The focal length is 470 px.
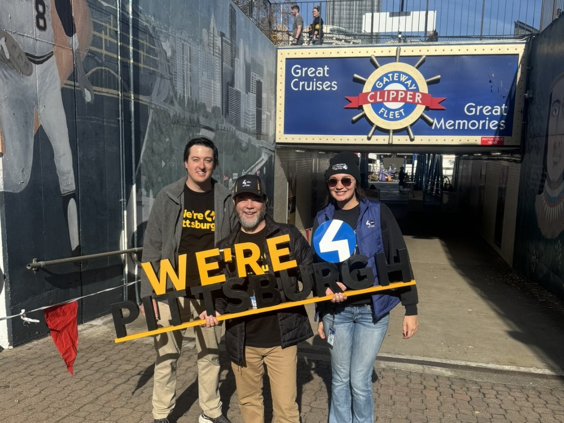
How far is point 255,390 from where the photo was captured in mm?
2956

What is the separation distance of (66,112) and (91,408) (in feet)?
10.1

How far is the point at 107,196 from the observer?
5782mm

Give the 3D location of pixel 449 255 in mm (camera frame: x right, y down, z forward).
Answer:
(4135, 1077, 11515)

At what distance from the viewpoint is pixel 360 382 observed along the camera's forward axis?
2981mm

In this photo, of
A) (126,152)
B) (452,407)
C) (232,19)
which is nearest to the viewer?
(452,407)

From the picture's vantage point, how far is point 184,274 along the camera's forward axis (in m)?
2.93

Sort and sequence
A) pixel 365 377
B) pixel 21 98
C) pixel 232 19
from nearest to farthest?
pixel 365 377 < pixel 21 98 < pixel 232 19

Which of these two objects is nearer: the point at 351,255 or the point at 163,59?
the point at 351,255

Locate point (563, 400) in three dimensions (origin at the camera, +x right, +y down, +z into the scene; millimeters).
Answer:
(2422, 1626, 4009)

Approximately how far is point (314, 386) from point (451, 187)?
19.4 metres

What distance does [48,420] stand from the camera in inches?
137

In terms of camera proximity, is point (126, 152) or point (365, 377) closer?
point (365, 377)

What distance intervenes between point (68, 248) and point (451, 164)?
35435 mm

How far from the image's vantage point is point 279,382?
289 centimetres

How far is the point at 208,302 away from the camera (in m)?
2.88

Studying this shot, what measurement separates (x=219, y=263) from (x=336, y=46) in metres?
8.90

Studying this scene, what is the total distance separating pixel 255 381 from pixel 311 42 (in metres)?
11.2

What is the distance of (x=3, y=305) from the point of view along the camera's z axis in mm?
4579

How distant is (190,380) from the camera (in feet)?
13.9

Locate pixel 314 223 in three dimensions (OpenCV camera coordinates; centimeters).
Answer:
(22, 8, 319)

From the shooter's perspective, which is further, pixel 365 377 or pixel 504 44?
pixel 504 44

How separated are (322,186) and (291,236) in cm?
1613
